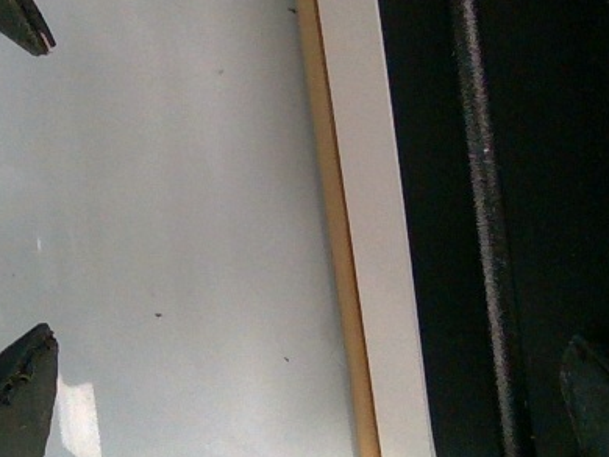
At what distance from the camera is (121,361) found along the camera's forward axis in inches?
8.64

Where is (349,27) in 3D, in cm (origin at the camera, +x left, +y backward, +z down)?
(-1.8, -25.1, -8.1)

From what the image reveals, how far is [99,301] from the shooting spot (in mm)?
216

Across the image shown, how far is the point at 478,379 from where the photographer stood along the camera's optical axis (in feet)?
0.303

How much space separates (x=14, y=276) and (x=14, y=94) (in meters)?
0.062

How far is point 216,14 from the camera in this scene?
25.4cm

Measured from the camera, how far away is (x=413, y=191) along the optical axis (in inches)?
3.77

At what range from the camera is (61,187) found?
210 mm

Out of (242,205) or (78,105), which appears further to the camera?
(242,205)

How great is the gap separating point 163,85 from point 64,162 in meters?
0.050

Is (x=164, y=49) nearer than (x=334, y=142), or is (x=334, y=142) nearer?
(x=164, y=49)

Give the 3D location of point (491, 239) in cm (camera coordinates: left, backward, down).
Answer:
(-2.6, -8.9, 0.2)

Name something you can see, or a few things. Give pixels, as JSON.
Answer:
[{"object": "handle", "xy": [512, 183]}]

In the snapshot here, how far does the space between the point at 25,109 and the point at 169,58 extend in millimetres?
60

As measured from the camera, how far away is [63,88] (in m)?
0.213

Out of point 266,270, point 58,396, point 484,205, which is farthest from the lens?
point 266,270

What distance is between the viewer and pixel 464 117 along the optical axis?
88 mm

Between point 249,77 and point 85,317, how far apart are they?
0.392 feet
